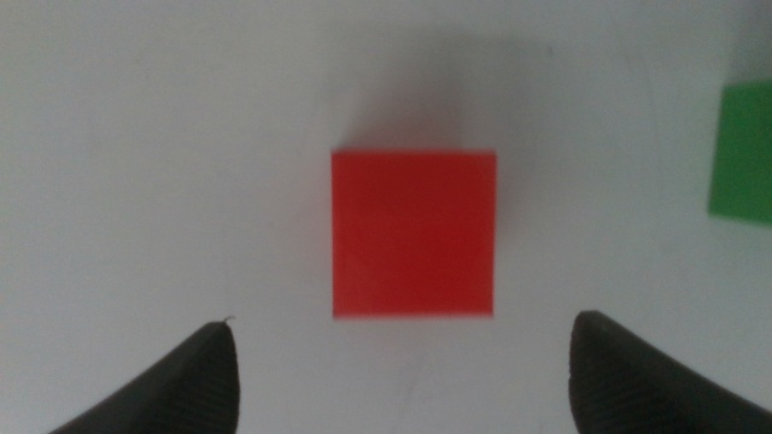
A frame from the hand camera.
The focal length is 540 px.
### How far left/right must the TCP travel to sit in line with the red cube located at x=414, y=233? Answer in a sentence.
I'd say 0.4 centimetres right.

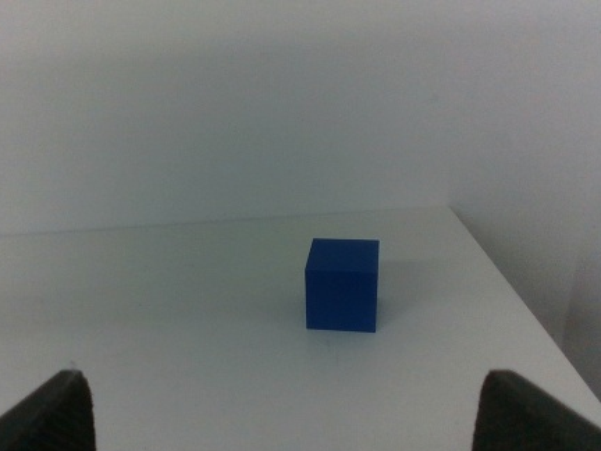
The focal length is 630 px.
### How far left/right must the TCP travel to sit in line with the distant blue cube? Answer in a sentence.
I'd say 5.9 centimetres right.

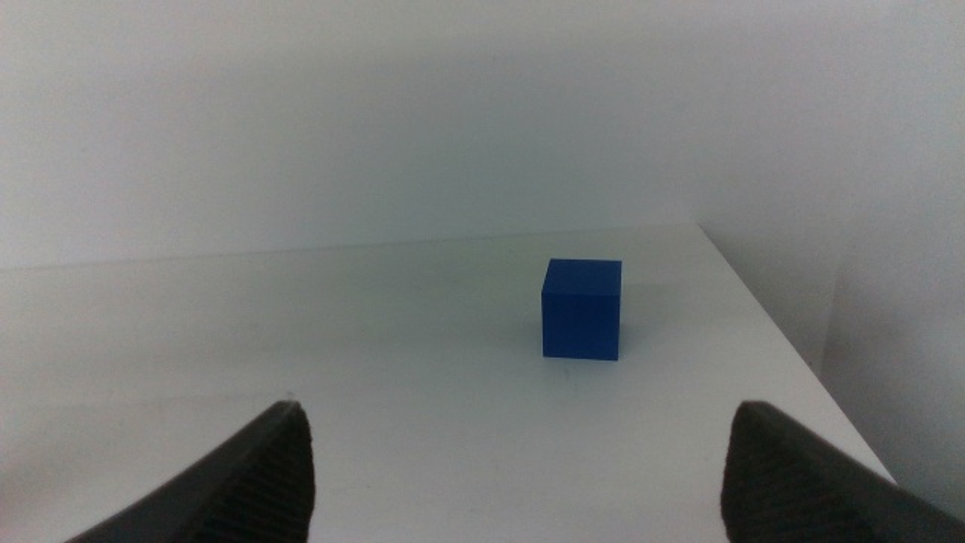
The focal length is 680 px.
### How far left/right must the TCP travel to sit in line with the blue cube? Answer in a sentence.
I'd say 5.9 centimetres right.

